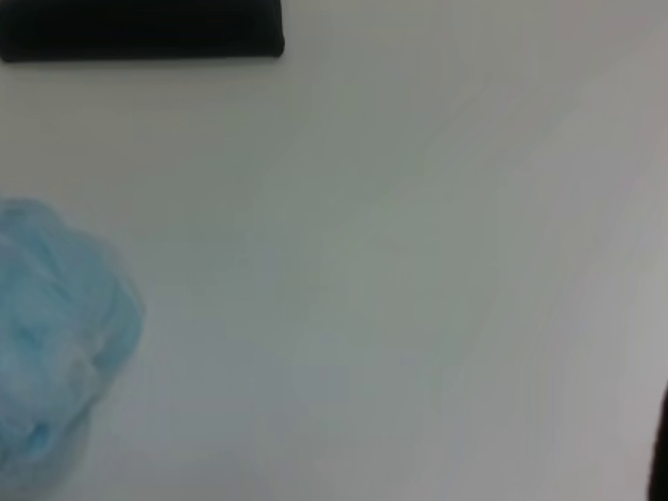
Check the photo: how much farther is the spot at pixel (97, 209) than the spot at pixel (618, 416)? 8.3cm
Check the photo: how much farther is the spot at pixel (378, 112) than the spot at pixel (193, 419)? 10.3cm
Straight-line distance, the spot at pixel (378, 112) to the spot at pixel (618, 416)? 21.2cm
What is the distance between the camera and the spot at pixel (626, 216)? 45.8cm
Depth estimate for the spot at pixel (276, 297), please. 44.1cm
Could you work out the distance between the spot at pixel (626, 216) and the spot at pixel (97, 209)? 27.4cm
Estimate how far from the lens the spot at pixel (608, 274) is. 43.9cm
